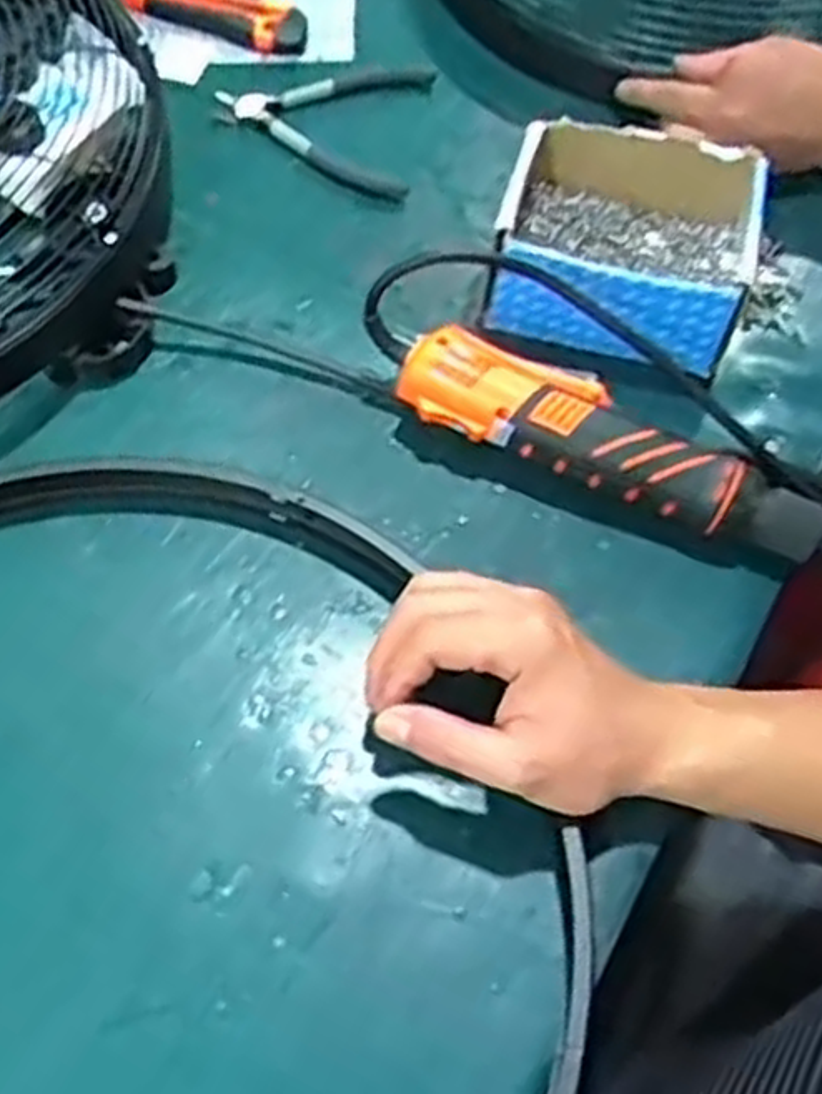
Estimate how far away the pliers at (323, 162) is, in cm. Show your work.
Edge pixels: (214, 94), (435, 72)
Physical size across the line of sight ≈ 15.0 cm
Size in the image = √((435 - 214)² + (94 - 72)²) = 222 px
Focal length ≈ 1120 px
Distance from the camera = focal length · physical size / size in the image = 1120 · 15.0 / 222 = 75.7 cm
